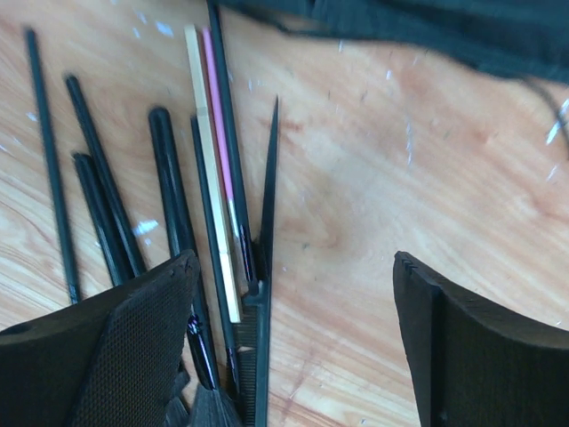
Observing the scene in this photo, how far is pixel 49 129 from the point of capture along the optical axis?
0.196m

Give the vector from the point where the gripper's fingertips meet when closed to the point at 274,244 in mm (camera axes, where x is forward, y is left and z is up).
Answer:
(65, 10, 2)

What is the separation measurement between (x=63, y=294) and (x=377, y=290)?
0.572 ft

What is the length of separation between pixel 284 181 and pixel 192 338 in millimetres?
102

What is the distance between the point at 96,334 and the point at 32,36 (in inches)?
6.84

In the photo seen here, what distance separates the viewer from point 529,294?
229 millimetres

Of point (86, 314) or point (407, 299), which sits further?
point (407, 299)

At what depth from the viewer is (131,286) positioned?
106 millimetres

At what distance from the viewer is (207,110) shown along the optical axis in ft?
0.642

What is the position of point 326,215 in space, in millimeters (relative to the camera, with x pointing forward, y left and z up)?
(213, -24, -1)

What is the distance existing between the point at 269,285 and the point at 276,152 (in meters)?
0.074

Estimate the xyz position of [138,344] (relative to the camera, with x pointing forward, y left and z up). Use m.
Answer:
(0.098, 0.037, -0.033)

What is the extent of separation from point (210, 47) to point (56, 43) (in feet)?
0.240

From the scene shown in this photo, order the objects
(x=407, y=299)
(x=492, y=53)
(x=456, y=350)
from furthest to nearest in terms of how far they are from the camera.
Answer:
(x=492, y=53), (x=407, y=299), (x=456, y=350)

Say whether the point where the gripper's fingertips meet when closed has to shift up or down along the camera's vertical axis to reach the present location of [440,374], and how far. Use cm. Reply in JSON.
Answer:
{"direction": "down", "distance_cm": 2.1}

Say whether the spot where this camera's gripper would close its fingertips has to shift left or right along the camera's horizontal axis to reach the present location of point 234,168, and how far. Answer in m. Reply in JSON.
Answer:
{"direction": "left", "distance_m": 0.030}

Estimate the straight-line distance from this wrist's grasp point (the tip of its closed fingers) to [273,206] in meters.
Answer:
0.065

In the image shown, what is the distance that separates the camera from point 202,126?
0.198 meters

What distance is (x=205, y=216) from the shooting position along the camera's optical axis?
0.682 feet

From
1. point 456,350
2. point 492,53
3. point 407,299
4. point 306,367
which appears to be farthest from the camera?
point 306,367

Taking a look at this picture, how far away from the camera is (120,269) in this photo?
207 millimetres

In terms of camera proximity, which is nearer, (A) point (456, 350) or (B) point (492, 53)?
(A) point (456, 350)

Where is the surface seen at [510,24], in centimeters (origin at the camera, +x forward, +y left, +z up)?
(18.7, -11.6, 9.7)

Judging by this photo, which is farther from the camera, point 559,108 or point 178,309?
point 559,108

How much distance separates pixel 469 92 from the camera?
0.203 m

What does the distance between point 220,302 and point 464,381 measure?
0.158 meters

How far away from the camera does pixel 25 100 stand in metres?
0.195
